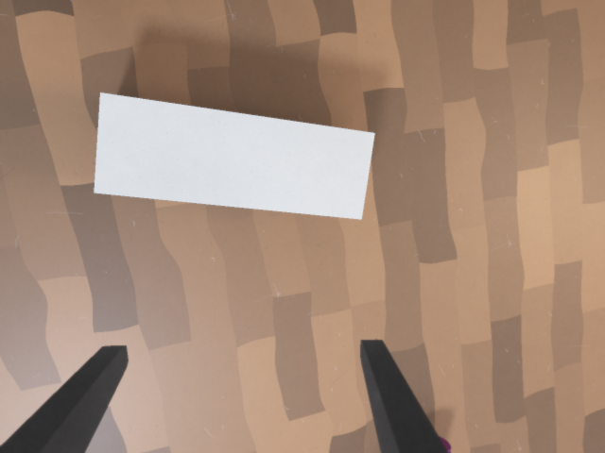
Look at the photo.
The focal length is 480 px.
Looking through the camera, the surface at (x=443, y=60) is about 11.1 inches away.
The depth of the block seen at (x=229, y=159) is 8.7 inches.
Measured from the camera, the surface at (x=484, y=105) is 11.6 inches away.
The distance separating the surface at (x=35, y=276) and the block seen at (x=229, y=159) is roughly 4.9 inches.
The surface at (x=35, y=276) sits 10.0 inches from the camera.
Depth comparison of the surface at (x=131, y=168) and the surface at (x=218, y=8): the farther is the surface at (x=218, y=8).
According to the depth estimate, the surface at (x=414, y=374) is 12.5 inches from the camera.
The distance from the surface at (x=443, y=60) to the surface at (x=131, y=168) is 7.4 inches.
